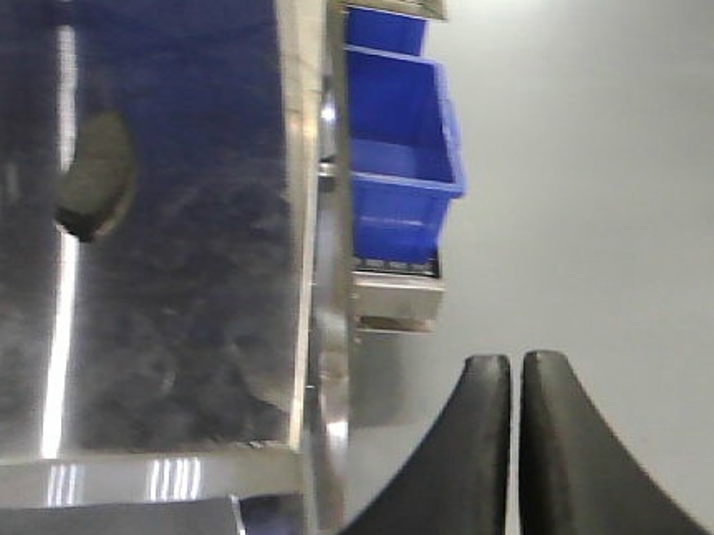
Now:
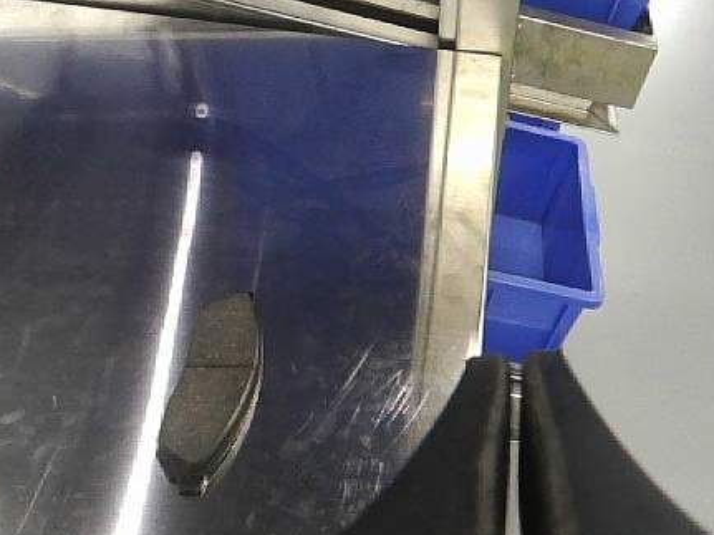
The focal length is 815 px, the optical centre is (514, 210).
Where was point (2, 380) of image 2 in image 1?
out of view
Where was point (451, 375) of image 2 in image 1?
[294, 158]
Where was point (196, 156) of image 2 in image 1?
[63, 28]
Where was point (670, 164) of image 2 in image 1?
[531, 95]
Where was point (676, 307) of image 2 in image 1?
[545, 216]
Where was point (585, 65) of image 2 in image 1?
out of view
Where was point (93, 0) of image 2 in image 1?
out of view
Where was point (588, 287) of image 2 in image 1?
[451, 180]
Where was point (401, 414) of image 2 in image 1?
[256, 184]
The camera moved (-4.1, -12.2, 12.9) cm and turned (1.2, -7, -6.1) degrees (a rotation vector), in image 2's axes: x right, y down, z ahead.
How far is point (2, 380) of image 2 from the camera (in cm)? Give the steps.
In image 1: out of view, so can't triangulate
Depth ≈ 39.4 cm
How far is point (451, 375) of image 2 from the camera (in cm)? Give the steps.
In image 1: (294, 158)
Lens distortion: small
Corrected for the turn = (294, 158) rotated by (-1.2, 7, 6.1) degrees = (404, 159)
Shift in y = 159 - 375 = -216 px
Pixels from centre = 159 - 210 = -51 px
Depth = (focal length × move down - pixels from centre × move ahead) / shift = (815 × (-12.2) - (-51) × 12.9) / (-216) = (-9943 - (-657.9)) / (-216) = -9285.1 / (-216) = 43.0 cm
